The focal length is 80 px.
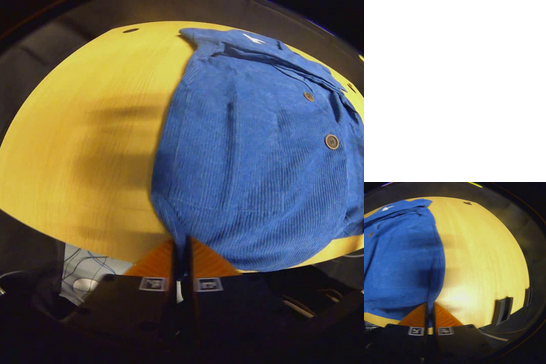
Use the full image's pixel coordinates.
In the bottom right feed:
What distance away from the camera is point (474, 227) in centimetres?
21.9

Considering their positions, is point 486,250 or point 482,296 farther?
point 486,250

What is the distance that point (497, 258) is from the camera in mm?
203

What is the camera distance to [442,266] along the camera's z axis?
0.150 metres

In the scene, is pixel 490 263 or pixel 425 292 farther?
pixel 490 263

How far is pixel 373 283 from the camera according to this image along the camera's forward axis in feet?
0.332

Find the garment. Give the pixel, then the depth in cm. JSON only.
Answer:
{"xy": [388, 263], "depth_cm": 12.2}

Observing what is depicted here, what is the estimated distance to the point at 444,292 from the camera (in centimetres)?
14.4

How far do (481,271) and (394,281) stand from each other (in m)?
0.182

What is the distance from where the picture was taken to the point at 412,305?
0.382 feet

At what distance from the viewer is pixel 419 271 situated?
0.136 metres

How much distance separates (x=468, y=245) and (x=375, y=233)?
0.898ft

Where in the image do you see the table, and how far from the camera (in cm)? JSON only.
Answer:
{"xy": [484, 257], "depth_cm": 18.9}

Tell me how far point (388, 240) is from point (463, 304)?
0.239 m

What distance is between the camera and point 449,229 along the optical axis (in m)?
0.192

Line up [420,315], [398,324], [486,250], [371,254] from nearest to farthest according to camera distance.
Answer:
[398,324]
[420,315]
[371,254]
[486,250]

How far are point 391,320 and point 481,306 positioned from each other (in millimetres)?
197

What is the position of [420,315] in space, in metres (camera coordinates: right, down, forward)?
(-0.043, 0.067, 0.088)

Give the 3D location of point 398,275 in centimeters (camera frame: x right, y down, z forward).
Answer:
(-10.2, 0.5, 12.3)
